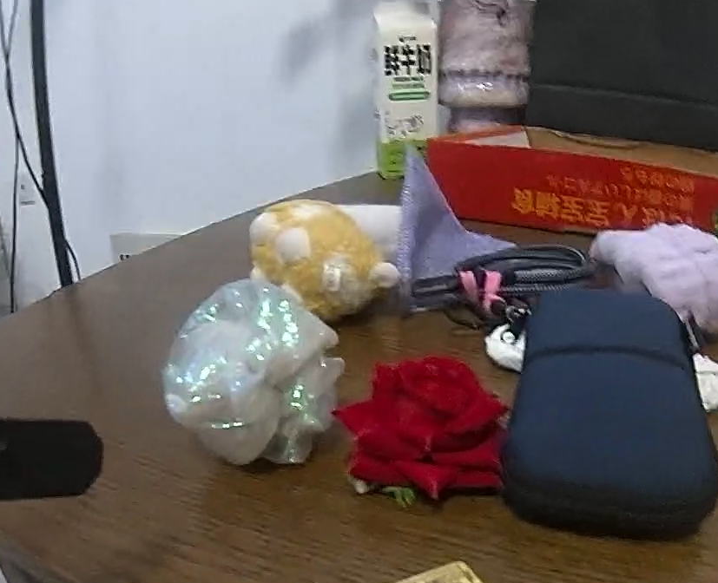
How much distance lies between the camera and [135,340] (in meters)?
0.36

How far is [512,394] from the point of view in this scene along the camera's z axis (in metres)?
0.27

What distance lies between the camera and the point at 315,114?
1051 millimetres

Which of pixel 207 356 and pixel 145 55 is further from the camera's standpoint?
pixel 145 55

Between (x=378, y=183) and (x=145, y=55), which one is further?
(x=145, y=55)

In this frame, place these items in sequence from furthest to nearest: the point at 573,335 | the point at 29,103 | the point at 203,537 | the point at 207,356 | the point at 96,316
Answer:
the point at 29,103
the point at 96,316
the point at 573,335
the point at 207,356
the point at 203,537

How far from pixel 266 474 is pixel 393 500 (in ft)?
0.16

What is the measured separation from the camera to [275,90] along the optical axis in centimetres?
107.9

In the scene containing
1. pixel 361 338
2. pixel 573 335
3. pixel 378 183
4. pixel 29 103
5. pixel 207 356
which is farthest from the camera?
pixel 29 103

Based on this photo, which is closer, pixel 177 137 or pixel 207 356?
pixel 207 356

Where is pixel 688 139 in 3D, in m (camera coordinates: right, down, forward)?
(0.355, -0.190, 0.649)

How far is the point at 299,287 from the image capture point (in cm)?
33.5

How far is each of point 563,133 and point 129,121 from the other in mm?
936

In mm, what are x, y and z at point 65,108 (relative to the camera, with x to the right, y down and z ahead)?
(-706, -473, 1401)

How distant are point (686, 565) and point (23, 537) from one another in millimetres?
226

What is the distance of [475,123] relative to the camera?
2.604ft

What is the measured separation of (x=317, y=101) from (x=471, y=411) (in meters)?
0.92

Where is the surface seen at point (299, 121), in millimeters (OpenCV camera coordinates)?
(-107, -292, 1072)

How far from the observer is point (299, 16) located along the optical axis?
1.01m

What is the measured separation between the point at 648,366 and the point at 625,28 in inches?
23.24

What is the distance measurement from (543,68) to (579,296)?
0.54 metres

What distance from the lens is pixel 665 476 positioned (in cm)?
16.8

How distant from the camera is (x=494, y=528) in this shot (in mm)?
187
